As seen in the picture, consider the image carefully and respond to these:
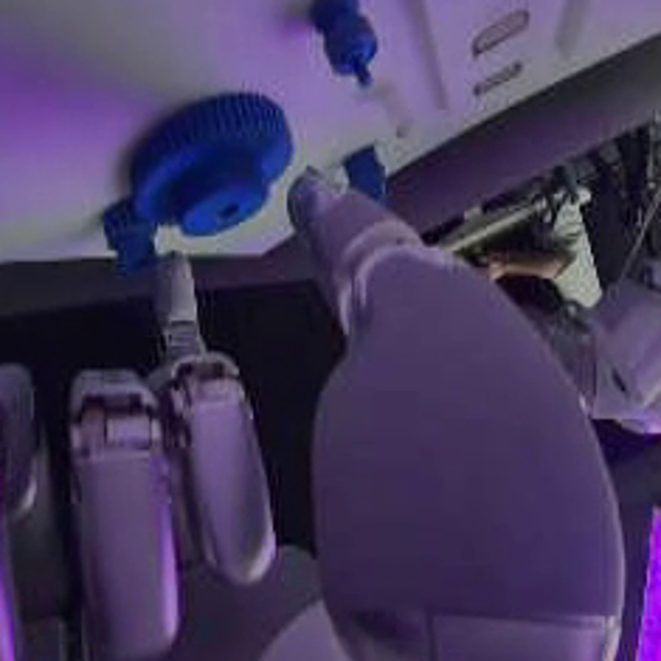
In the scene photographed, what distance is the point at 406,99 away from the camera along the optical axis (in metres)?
0.16

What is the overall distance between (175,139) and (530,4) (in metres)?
0.13

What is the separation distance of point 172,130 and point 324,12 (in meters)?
0.05

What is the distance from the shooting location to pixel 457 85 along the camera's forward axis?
14.6 centimetres

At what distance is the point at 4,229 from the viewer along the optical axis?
97mm

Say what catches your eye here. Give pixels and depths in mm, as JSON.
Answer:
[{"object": "blue gear", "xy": [203, 164], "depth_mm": 113}, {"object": "small blue peg", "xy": [341, 29], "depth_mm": 86}]

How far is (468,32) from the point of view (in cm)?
11.1

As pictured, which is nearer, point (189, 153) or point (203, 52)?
point (203, 52)

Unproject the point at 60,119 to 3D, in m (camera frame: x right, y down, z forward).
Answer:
(-0.068, -0.045, 0.075)

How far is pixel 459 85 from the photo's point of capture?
0.15m

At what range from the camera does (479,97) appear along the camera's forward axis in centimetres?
16.7

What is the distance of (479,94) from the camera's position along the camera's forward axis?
6.43 inches

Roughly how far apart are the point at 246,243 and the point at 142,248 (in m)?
0.13

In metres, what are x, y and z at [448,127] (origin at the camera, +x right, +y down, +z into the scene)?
(0.070, -0.093, 0.205)

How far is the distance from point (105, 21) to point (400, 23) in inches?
3.44

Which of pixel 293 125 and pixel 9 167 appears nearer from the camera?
pixel 9 167

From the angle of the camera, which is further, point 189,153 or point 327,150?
point 327,150

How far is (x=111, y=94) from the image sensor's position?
0.08 m
